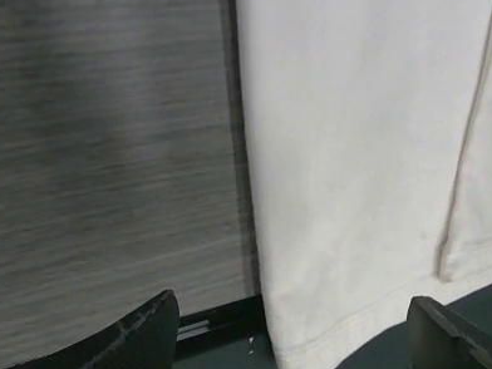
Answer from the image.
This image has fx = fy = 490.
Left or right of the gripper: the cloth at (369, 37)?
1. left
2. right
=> 2. right
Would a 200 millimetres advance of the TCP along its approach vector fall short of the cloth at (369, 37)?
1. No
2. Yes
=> 1. No
